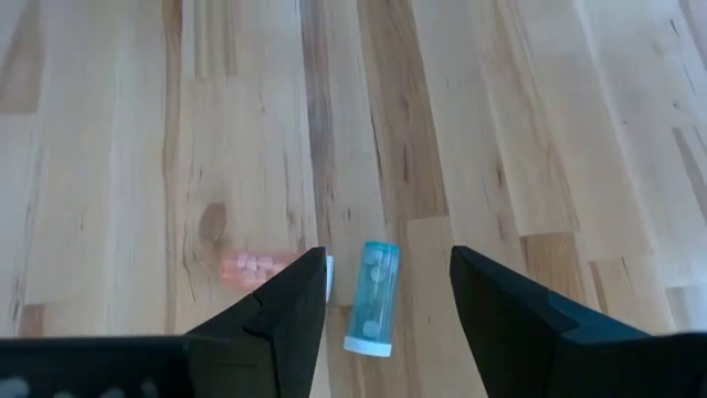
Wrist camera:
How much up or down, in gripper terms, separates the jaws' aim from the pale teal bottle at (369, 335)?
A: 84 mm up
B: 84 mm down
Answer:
B
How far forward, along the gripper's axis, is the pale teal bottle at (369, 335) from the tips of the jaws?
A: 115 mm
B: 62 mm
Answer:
B
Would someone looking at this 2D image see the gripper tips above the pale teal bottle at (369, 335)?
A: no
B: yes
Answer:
B
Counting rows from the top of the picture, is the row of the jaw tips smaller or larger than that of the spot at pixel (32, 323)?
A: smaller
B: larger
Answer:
A
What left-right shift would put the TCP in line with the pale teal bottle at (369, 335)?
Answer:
6 mm to the left
